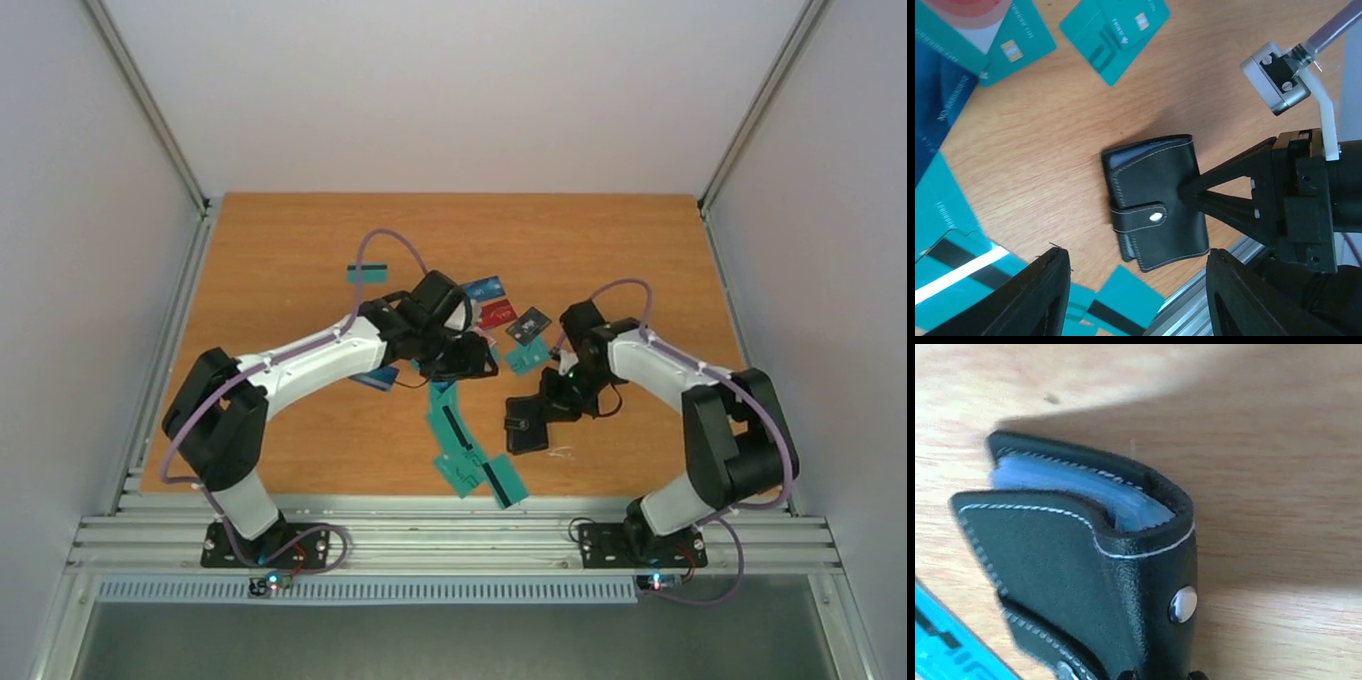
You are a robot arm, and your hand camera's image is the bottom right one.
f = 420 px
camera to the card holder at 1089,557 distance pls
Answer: Somewhere near 8.5 cm.
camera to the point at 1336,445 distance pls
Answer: Somewhere near 7.8 cm.
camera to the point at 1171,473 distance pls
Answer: Somewhere near 9.8 cm.
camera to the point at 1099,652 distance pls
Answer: Somewhere near 10.0 cm.
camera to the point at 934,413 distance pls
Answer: Somewhere near 12.2 cm.
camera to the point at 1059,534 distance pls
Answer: Somewhere near 8.8 cm.
